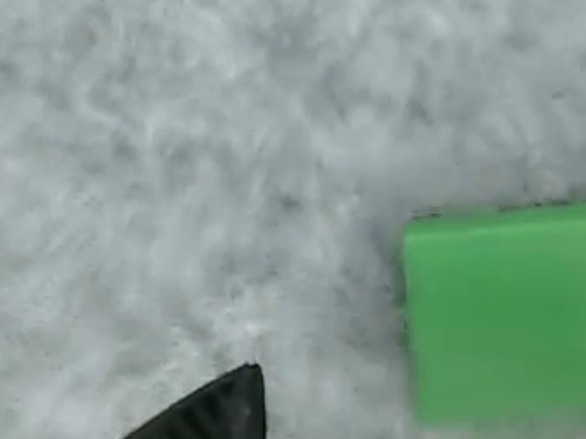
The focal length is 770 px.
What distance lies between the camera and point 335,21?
12.0 cm

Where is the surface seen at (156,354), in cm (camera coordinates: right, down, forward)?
(-2.5, 2.4, 13.9)

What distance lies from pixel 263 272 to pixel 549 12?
6.2 cm

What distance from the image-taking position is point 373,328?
0.14m

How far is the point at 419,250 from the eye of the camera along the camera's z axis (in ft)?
0.40

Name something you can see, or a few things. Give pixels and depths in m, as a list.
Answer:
- green square (521, 308): 0.123 m

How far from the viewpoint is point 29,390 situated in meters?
0.14

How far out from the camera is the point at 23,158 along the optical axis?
0.419 ft

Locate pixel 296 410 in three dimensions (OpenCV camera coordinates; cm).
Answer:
(0.1, 3.6, 14.3)

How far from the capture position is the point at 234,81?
0.12m

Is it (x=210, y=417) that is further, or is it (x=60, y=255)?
(x=60, y=255)

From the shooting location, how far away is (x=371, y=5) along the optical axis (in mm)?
119

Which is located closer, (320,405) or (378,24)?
(378,24)

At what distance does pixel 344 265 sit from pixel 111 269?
40 mm

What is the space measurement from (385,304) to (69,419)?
0.06 m

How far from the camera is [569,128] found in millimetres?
125
